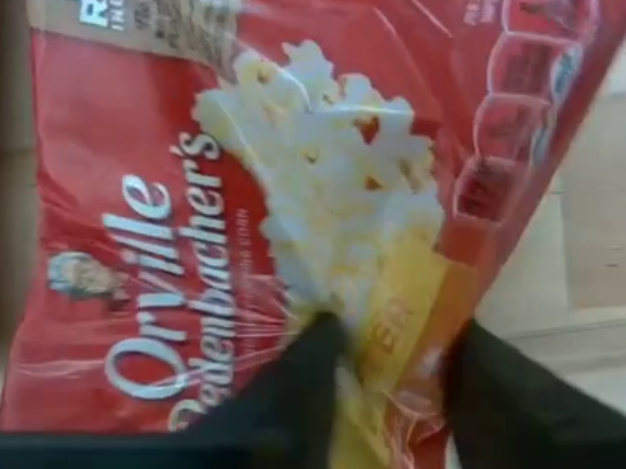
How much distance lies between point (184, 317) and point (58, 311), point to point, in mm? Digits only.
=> 30
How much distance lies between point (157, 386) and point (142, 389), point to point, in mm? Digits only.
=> 4
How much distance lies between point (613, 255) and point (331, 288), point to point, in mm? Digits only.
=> 58
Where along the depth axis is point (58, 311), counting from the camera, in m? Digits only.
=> 0.112
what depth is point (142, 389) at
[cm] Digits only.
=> 11.0
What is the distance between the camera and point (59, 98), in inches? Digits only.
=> 4.1
